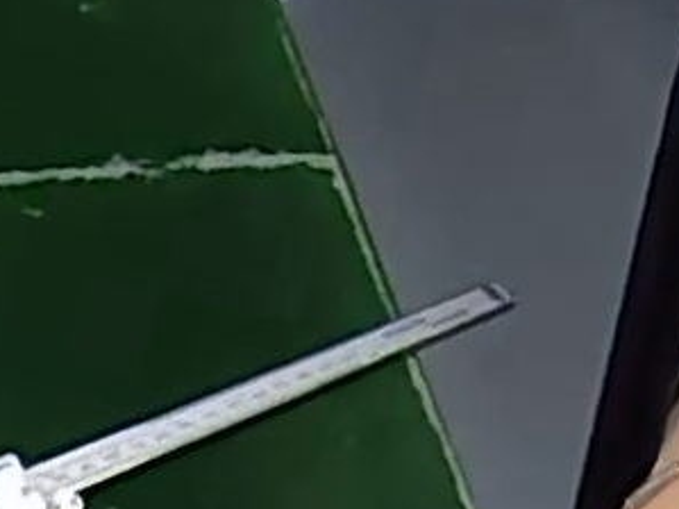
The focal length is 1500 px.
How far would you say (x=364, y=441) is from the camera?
0.525 metres

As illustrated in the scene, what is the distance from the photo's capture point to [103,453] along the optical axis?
0.499 m

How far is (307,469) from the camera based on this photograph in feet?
1.663

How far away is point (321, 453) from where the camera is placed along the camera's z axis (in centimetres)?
51.6

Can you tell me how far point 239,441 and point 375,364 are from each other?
6.6 cm

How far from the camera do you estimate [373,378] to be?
1.794 ft

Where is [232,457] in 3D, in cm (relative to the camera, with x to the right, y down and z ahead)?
(-3.6, 6.8, 50.7)

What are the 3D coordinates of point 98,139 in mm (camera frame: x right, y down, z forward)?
(-135, -64, 832)

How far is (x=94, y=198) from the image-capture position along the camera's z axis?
0.639 metres

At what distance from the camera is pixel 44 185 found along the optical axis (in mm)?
636

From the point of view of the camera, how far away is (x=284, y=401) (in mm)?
532

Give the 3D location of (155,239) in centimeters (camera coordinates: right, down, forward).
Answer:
(-8.0, -0.6, 65.0)

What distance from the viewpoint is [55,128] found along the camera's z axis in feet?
2.719

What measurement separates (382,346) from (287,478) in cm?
7.7
